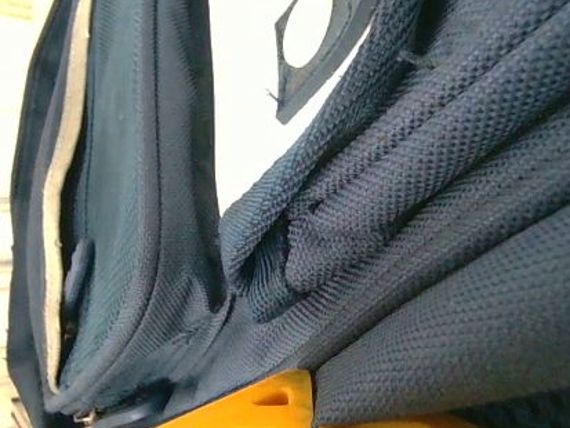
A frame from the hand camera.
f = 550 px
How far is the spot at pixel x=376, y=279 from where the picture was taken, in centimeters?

8.2 cm.

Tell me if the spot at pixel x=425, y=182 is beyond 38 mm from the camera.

Yes.

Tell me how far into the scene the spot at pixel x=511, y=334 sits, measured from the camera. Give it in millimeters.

Looks like 63 mm.

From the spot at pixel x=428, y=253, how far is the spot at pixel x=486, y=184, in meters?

I get 0.012 m.

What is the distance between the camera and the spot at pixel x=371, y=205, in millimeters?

About 78 mm.

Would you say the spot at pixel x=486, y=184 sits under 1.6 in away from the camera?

No.

